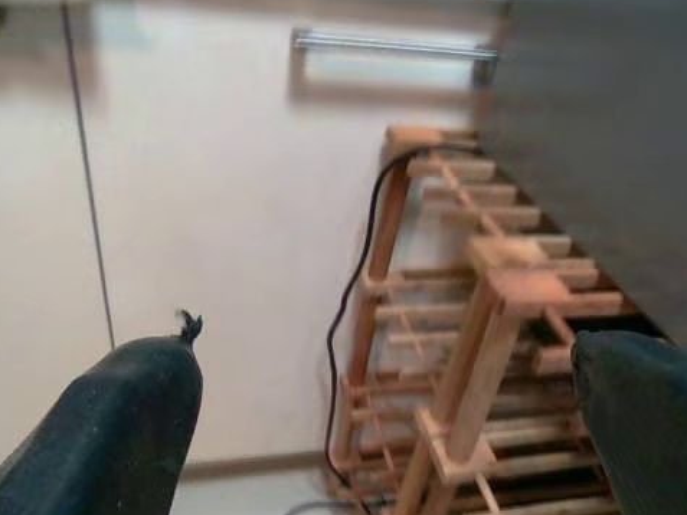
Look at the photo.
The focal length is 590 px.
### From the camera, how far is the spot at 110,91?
50.8 centimeters

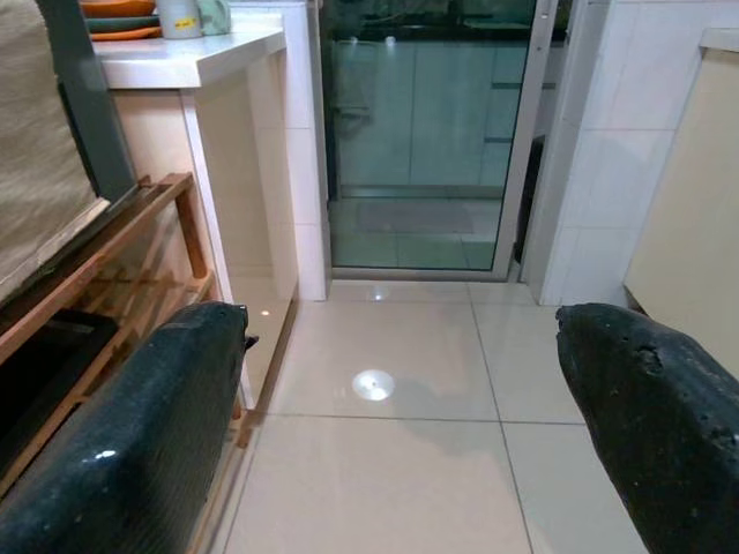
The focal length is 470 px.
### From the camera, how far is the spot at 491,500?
88.1 centimeters

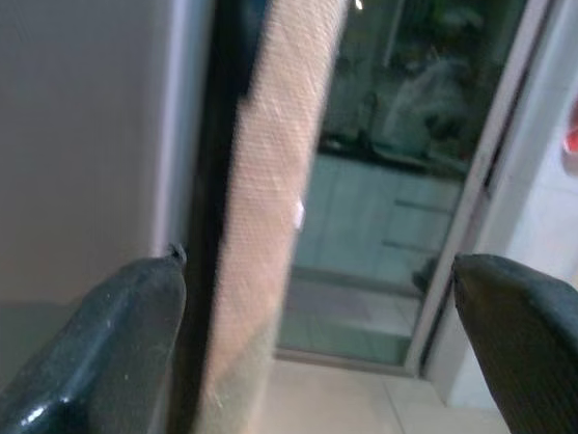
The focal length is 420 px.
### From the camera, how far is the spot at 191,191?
11.5 centimeters

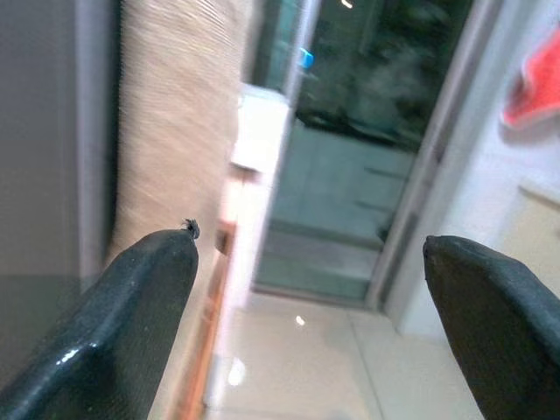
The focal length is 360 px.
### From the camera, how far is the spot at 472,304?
7.7 centimeters

